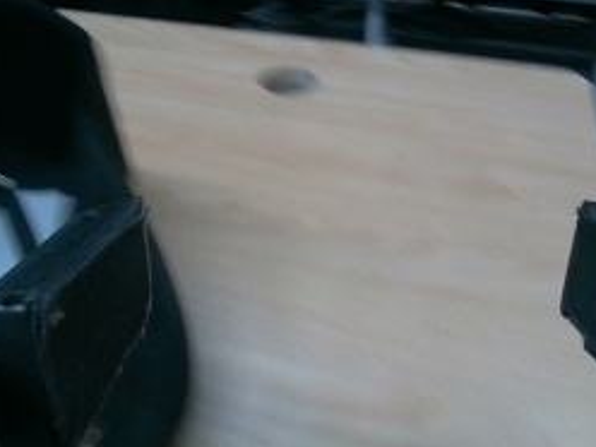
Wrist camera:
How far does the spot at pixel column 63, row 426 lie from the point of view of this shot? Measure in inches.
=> About 2.7 in
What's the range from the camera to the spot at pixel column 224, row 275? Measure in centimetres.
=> About 29.2 cm
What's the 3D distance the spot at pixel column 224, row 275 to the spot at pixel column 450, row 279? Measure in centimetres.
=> About 12.4 cm
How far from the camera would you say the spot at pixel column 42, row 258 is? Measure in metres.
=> About 0.073 m
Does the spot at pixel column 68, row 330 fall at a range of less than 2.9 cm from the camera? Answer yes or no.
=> No
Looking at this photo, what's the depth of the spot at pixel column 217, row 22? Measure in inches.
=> About 73.3 in
